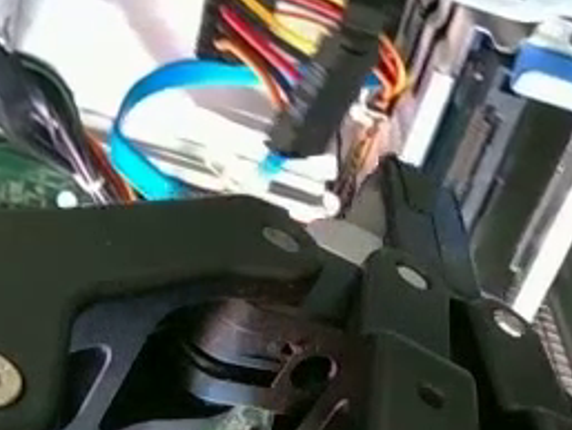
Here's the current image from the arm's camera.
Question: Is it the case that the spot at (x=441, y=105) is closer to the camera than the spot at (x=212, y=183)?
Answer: Yep

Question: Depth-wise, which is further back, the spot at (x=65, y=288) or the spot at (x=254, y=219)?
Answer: The more distant is the spot at (x=254, y=219).

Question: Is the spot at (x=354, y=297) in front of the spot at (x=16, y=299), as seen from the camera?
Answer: Nope

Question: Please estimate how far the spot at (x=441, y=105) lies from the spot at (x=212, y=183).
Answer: My estimate is 13.4 cm.

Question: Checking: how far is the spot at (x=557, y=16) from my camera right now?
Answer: 17.4 cm, roughly.

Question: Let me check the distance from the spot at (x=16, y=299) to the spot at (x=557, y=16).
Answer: My estimate is 12.8 cm.

